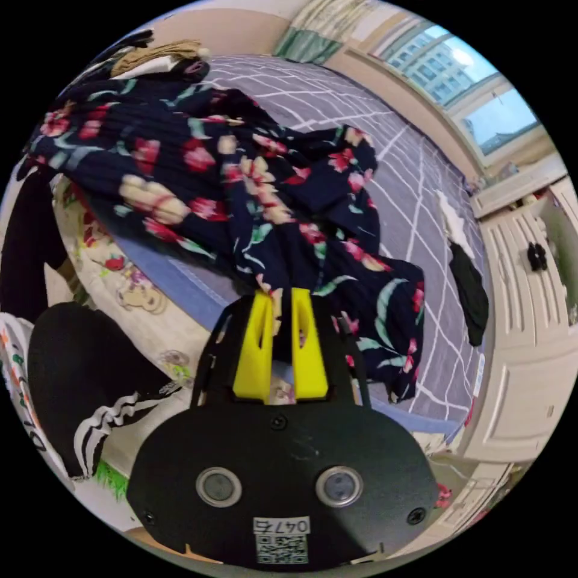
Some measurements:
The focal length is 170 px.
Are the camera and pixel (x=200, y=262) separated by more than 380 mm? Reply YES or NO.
NO
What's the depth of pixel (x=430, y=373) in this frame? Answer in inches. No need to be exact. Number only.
12
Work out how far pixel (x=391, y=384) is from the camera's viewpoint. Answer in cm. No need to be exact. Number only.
25
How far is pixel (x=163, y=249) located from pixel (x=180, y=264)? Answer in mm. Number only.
31
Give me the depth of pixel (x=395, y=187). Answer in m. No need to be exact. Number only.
0.40
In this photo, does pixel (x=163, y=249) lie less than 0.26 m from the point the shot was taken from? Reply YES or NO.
YES
